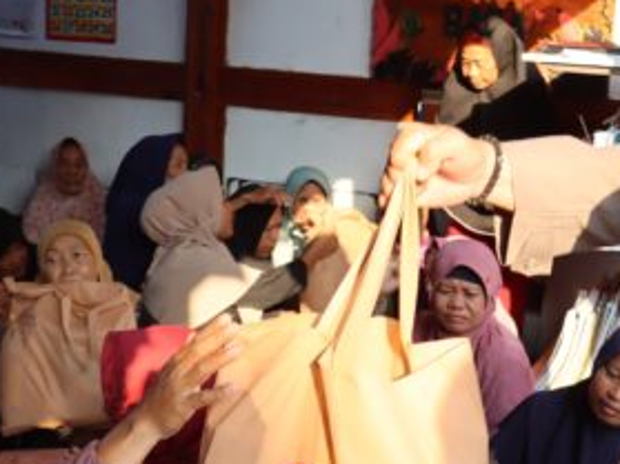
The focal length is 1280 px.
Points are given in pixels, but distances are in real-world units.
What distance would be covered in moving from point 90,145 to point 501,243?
6.14 meters

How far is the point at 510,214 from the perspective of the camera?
194 cm

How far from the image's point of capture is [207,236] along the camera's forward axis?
5.82m

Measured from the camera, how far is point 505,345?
13.7 feet

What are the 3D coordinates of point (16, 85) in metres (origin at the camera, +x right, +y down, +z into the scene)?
(-1.85, -0.93, 8.25)

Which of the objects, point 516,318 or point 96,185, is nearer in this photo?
point 516,318

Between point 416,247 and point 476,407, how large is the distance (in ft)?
0.81

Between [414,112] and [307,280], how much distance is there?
7.71 ft

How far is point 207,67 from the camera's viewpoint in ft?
24.9

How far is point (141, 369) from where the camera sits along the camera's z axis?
3533mm

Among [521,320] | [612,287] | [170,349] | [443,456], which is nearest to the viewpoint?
[443,456]

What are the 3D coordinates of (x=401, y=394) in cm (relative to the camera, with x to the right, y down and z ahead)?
(12, 22, 174)

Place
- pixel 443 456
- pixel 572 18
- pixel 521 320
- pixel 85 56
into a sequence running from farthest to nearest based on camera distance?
pixel 85 56 → pixel 572 18 → pixel 521 320 → pixel 443 456

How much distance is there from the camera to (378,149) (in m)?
7.29

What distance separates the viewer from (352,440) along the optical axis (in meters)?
1.76

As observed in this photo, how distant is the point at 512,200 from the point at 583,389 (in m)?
1.62

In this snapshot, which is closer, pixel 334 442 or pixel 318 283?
pixel 334 442

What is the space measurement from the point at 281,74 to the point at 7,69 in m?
1.91

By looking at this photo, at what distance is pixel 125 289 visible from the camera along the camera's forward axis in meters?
5.27

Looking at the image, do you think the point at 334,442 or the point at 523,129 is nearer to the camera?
the point at 334,442

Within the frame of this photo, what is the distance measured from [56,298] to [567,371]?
198cm

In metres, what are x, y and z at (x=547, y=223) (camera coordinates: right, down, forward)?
(0.36, -0.01, 1.91)

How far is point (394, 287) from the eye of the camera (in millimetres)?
3962
